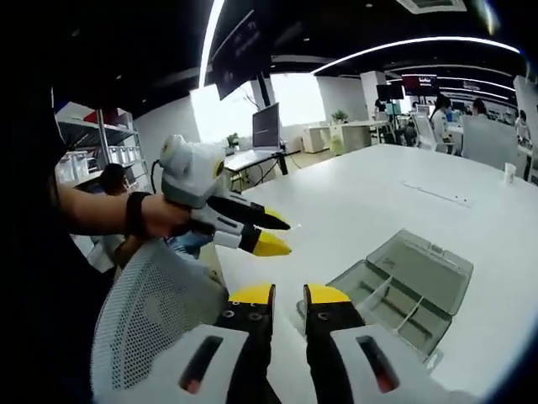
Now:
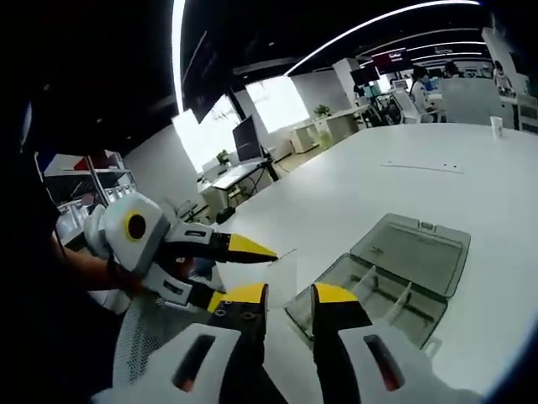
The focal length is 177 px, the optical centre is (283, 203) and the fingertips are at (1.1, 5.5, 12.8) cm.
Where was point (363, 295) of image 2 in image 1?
[373, 303]
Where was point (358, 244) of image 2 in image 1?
[374, 253]
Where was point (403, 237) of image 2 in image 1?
[414, 255]
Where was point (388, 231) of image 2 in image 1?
[401, 246]
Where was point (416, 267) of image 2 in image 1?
[425, 283]
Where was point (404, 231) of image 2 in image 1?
[415, 251]
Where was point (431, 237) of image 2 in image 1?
[439, 261]
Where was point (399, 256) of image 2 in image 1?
[410, 271]
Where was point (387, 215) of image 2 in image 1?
[401, 231]
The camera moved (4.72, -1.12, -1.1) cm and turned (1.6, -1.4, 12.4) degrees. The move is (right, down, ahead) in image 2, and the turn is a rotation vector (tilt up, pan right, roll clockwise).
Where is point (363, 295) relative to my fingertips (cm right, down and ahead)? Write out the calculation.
Same point in image 1: (373, 303)
Lens distortion: too large to triangulate
Depth by eye ≈ 19.3 cm
Right of the camera ≈ 10.5 cm
Down from the camera ≈ 12.0 cm
From the fingertips = (right, down, depth) - fingertips = (10.5, 12.0, 19.3) - (1.1, 5.5, 12.8) = (9.4, 6.5, 6.5) cm
Would the fingertips close on that exact spot? no
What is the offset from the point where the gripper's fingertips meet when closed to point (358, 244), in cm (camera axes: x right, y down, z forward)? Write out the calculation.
Same point in image 1: (374, 253)
Lens distortion: too large to triangulate
Depth by eye ≈ 25.0 cm
Right of the camera ≈ 11.6 cm
Down from the camera ≈ 6.3 cm
From the fingertips = (right, down, depth) - fingertips = (11.6, 6.3, 25.0) - (1.1, 5.5, 12.8) = (10.5, 0.8, 12.2) cm
Would the fingertips close on that exact spot? no
